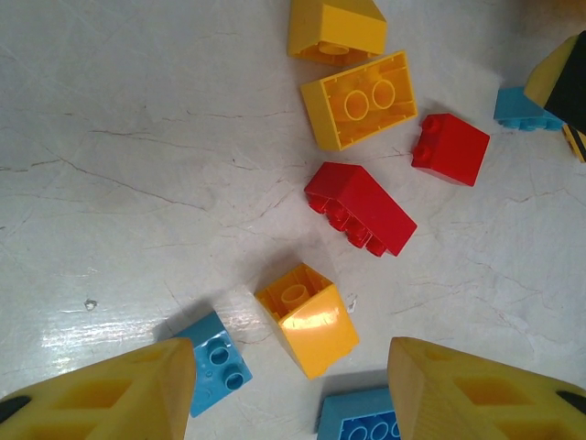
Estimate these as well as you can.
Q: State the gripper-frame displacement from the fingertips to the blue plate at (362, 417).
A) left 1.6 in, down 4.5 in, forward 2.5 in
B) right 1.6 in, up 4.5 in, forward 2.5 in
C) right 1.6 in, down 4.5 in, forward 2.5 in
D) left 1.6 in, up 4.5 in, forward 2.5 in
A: C
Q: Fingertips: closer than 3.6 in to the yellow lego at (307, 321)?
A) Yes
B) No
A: A
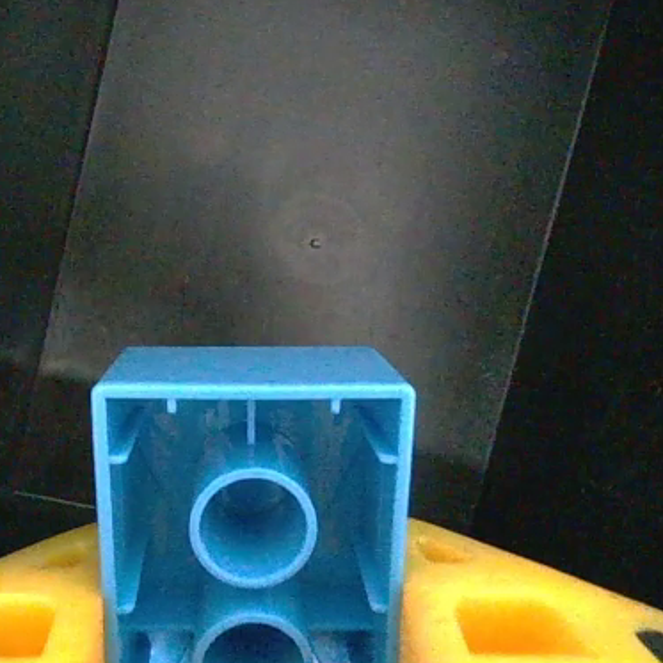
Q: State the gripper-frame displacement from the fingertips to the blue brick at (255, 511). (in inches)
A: right 0.0 in, up 0.4 in, back 0.1 in
